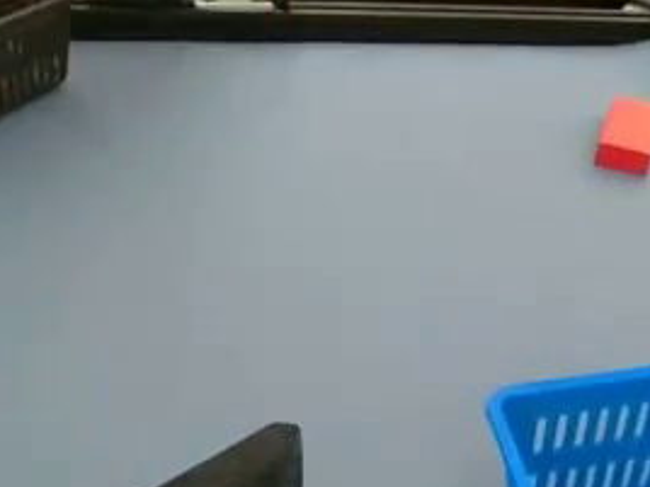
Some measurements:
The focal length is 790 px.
The spot at (35, 1) appears at a camera distance of 45.7 centimetres.
Comparing the spot at (367, 255) and the spot at (573, 64), the more distant object is the spot at (573, 64).
Between the spot at (573, 158) and the spot at (238, 313), the nearer to the camera turns out to be the spot at (238, 313).
Seen from the camera, the spot at (6, 197) lies further off than the spot at (66, 325) by about 6.7 centimetres.
In the real scene, the spot at (238, 313) and the spot at (573, 64) are separated by 31.3 centimetres, point to point.
The estimated distance from the spot at (66, 325) to the spot at (6, 197) is 9.6 centimetres.
